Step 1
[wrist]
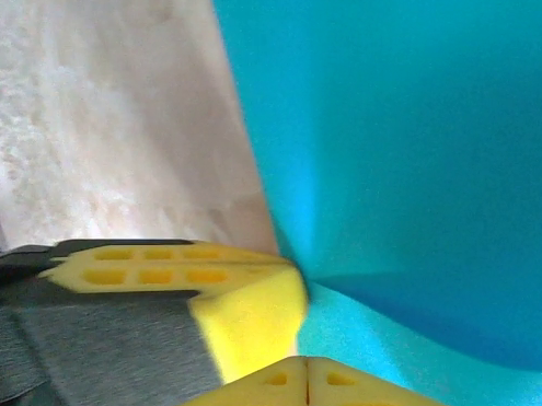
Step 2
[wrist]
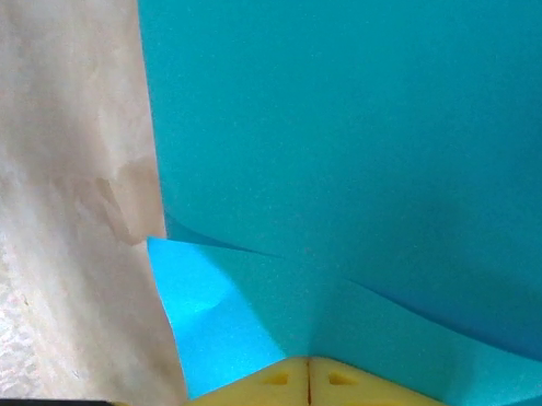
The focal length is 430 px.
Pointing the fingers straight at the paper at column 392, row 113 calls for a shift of 0.5 in right and 2.3 in up.
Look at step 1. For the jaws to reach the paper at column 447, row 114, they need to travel 1.0 in right, 2.1 in up and 0.5 in forward.
